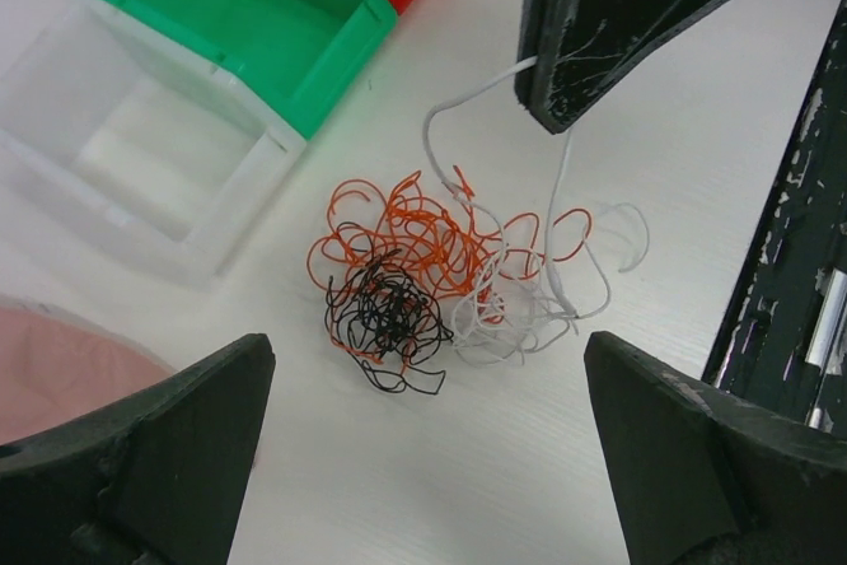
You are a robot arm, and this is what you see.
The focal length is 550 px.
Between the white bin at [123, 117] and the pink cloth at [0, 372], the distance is 211 mm.
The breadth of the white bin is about 121 mm.
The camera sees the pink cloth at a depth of 352 mm.
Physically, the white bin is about 185 mm in length.
